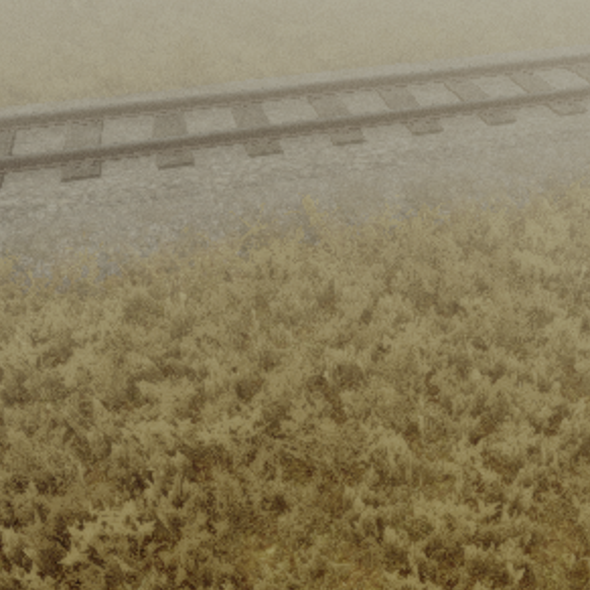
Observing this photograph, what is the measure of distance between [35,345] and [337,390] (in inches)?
137

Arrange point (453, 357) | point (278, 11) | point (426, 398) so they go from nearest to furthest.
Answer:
point (426, 398) → point (453, 357) → point (278, 11)

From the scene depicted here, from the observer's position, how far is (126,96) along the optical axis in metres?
13.0

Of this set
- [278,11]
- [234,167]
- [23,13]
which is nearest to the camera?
[234,167]

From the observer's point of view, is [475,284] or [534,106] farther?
[534,106]

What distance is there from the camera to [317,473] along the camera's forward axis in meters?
5.34

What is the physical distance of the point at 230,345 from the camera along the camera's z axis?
721cm

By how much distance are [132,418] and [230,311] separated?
1624 millimetres

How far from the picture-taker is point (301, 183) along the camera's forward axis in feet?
31.1

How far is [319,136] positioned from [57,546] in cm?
701

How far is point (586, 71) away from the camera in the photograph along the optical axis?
11711 millimetres

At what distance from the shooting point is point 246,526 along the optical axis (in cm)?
540

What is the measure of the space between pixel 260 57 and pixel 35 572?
1204 cm

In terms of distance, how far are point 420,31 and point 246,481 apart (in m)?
10.7

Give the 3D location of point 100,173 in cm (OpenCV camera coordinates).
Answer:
(-248, -152, 981)

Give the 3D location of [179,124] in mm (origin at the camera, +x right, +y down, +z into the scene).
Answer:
(-1610, -2472, 10971)

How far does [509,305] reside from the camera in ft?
21.7

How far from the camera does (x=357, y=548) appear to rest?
512cm

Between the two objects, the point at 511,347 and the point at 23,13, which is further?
the point at 23,13

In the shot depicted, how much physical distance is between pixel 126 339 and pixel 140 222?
2.32 metres

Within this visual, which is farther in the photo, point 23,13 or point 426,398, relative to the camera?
point 23,13

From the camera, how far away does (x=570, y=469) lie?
17.8ft

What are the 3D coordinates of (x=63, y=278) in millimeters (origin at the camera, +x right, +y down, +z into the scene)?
(-2619, -100, 8505)
